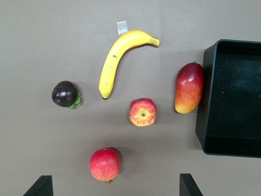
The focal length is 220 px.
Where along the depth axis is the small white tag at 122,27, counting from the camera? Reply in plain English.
Close to 20.4 inches.
